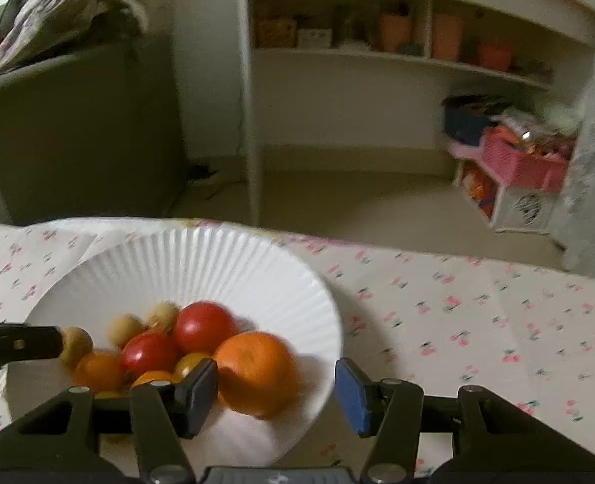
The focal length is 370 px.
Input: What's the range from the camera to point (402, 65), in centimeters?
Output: The depth is 109.2 cm.
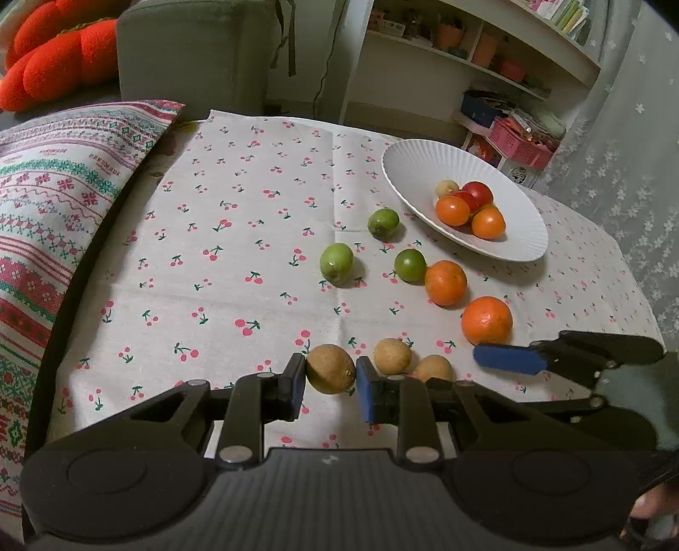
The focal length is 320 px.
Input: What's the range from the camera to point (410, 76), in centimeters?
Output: The depth is 109.7 cm.
